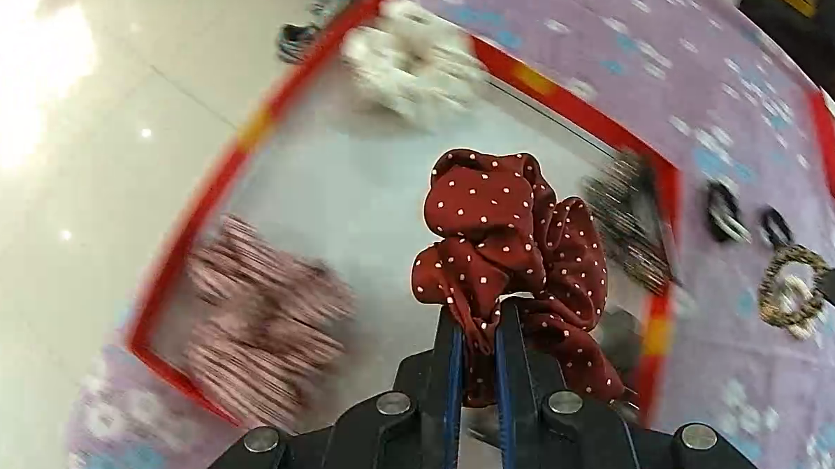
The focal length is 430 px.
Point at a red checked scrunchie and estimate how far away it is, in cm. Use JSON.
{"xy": [508, 234], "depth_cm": 11.8}
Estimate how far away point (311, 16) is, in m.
1.251
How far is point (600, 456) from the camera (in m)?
0.061
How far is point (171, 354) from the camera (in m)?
0.151
